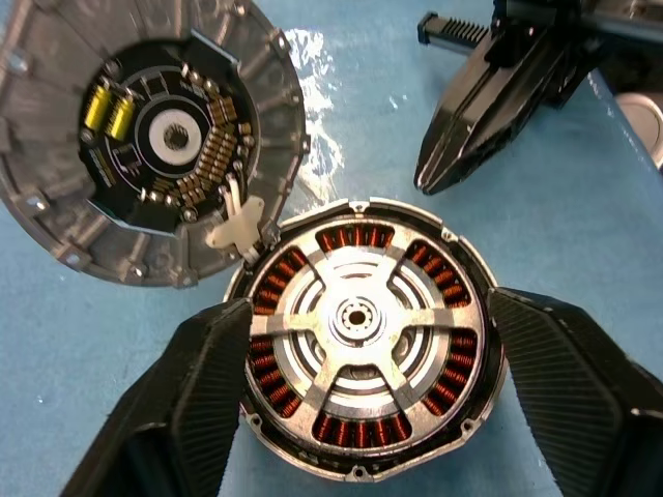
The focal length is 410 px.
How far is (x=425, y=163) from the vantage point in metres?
0.159

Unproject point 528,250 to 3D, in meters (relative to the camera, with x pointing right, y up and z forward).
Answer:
(0.085, 0.001, 0.174)

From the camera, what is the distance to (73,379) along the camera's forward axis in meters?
0.169

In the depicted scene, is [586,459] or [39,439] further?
[39,439]

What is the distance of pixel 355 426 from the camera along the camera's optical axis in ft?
0.409

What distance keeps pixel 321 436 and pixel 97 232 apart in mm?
87

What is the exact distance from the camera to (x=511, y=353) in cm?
10.0

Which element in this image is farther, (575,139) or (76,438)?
(575,139)

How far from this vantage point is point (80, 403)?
16.5 centimetres

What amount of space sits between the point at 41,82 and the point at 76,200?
2.9cm

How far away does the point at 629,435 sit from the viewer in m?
0.060

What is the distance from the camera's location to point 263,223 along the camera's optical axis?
0.474 ft

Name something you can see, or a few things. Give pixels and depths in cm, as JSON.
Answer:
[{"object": "spoked rotor", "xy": [357, 322], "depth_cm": 13.6}, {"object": "lid", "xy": [146, 136], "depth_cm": 11.4}]

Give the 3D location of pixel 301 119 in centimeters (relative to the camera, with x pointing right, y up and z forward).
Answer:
(-1.0, 4.5, 13.9)

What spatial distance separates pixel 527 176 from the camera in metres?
0.187

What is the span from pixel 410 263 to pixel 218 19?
0.096m

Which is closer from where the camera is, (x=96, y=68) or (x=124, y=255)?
(x=96, y=68)

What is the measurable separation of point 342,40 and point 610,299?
0.608ft
